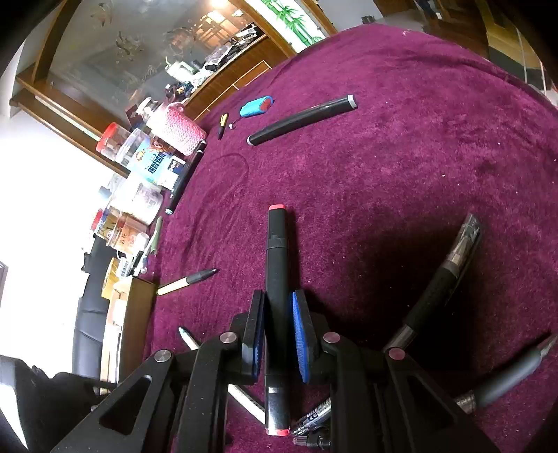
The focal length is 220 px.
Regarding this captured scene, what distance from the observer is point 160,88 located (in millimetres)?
971

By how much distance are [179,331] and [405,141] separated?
0.265 metres

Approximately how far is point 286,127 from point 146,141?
0.382m

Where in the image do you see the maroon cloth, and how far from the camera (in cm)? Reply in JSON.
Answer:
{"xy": [401, 167], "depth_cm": 11.7}

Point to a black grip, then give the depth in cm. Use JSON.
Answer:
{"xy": [190, 280], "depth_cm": 20.4}

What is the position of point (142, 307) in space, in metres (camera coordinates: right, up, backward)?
(-0.179, -0.090, -0.238)

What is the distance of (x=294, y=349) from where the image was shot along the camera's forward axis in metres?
0.107

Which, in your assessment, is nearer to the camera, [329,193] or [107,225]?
[329,193]

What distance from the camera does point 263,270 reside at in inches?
6.15

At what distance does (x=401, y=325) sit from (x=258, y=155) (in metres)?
0.225

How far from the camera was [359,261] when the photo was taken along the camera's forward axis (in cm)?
11.3

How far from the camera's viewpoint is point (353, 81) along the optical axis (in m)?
0.193

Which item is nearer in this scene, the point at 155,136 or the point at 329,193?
the point at 329,193

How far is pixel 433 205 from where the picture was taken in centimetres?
9.5

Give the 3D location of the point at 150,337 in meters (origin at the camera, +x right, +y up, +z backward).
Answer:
(-0.168, -0.131, -0.230)

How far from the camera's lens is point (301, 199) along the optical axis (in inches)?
6.43

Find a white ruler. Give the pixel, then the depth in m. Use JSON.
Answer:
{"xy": [246, 397], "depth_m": 0.112}

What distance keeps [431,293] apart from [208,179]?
1.026 feet

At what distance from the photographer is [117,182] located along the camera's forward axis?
1458 mm

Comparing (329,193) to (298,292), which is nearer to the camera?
(298,292)
